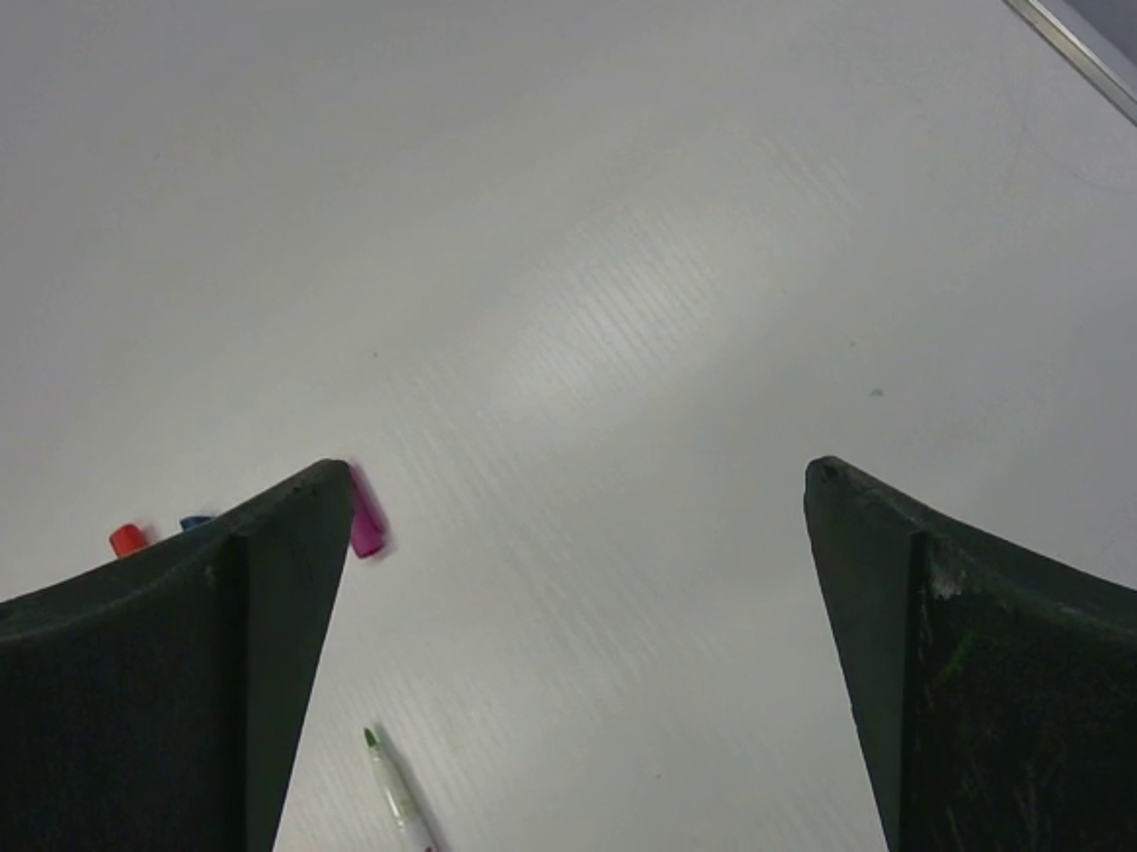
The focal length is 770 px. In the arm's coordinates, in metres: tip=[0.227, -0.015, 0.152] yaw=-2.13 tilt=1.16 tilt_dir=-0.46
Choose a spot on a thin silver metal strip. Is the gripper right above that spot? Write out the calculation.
Thin silver metal strip: at (1067, 41)
Spot straight below the gripper: (663, 533)
Error right in the image: about 0.167 m
Error up in the image: about 0.188 m
Image right, in the arm's axes = (cos(yaw), sin(yaw)) = (cos(-2.13), sin(-2.13)) = (-0.531, -0.848)
Image up, in the arm's axes = (-sin(yaw), cos(yaw)) = (0.848, -0.531)
Move = error right * image right + error up * image up = 0.167 * (-0.531, -0.848) + 0.188 * (0.848, -0.531) = (0.071, -0.241) m
New position = tip + move = (0.227, -0.015) + (0.071, -0.241) = (0.298, -0.256) m
Length of the move = sqrt(0.071^2 + (-0.241)^2) = 0.251 m
Lined up (within 0.02 m)? 0.251 >= 0.02, so no
